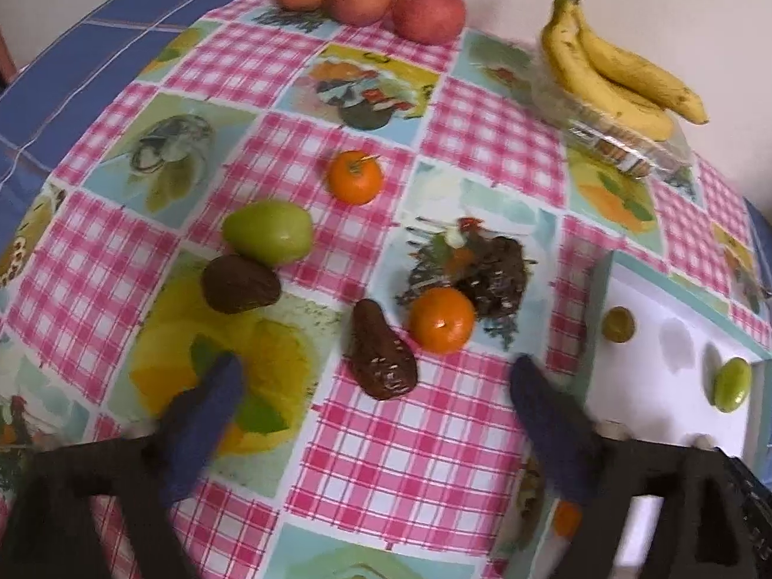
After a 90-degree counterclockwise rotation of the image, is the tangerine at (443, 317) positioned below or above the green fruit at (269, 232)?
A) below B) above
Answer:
B
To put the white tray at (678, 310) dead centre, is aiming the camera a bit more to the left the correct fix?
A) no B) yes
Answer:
A
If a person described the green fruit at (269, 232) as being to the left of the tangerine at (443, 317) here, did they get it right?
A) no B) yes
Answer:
B
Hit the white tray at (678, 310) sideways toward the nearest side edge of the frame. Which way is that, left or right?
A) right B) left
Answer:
A
